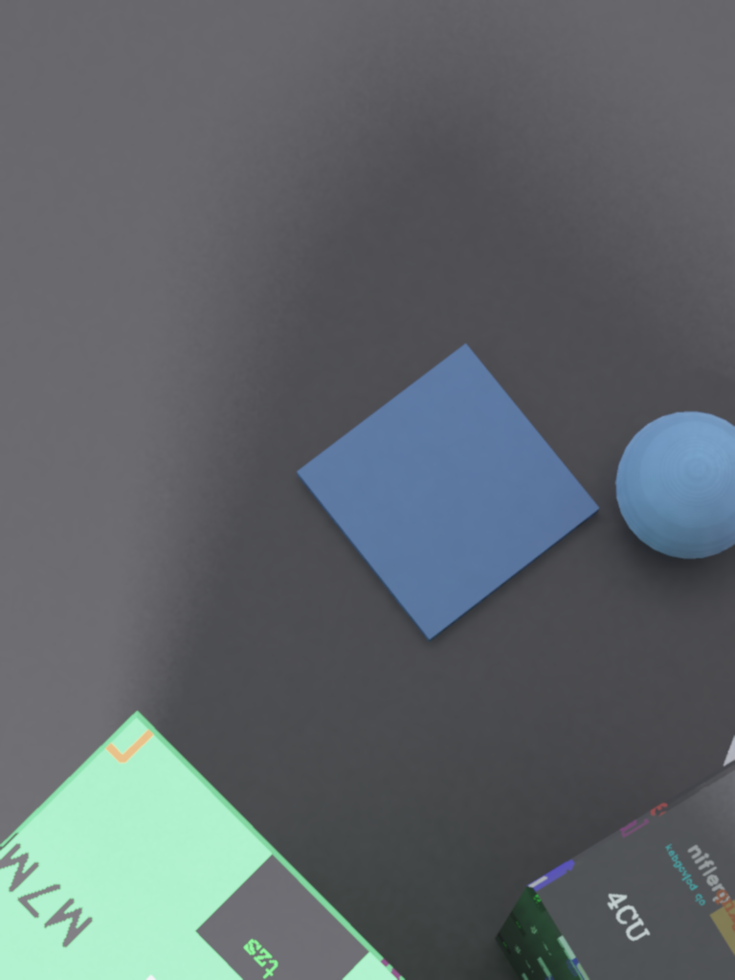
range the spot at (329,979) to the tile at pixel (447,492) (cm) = 30.9
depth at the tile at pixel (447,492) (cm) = 73.0
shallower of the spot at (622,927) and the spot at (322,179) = spot at (622,927)
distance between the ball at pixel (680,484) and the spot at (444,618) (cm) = 7.0
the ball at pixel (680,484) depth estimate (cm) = 69.8
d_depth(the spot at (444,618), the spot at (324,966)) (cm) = 29.2
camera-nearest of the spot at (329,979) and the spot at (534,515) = spot at (329,979)
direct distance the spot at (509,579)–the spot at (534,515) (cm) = 1.7
